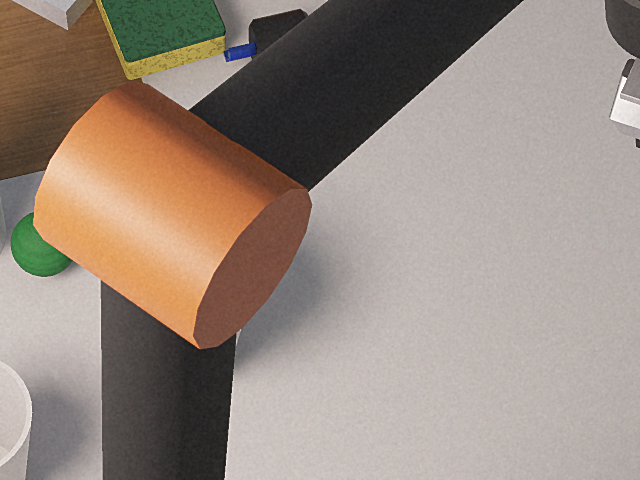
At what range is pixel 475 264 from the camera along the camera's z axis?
1343 millimetres

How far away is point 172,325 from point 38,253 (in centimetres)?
59.4

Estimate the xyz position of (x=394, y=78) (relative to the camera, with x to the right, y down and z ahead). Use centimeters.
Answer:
(2.7, -5.8, 79.6)

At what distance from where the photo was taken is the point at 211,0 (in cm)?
141.0

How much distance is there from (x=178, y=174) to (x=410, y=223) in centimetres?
65.9

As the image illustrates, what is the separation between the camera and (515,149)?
1.39 m

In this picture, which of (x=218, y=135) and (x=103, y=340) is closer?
(x=218, y=135)

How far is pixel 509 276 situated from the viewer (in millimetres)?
1339

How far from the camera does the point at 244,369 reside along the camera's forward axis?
4.272 feet

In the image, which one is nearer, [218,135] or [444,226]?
[218,135]

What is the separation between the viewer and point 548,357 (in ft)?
4.30

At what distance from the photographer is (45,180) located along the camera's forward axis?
0.72 meters

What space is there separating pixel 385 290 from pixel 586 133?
174mm

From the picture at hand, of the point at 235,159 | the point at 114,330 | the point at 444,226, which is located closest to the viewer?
the point at 235,159

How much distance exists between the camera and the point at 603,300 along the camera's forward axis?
4.370 feet

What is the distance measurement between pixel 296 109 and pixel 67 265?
1.914ft

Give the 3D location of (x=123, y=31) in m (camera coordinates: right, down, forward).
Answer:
(-0.124, -0.132, 1.396)

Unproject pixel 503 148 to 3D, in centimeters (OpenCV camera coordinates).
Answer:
(11.5, -5.8, 138.8)

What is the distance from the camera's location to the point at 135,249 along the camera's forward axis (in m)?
0.71

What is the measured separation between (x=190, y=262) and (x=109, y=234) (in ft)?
0.10

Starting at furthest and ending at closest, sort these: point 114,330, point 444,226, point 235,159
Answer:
1. point 444,226
2. point 114,330
3. point 235,159

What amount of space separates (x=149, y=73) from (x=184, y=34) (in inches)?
1.37

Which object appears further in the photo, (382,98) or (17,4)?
(17,4)
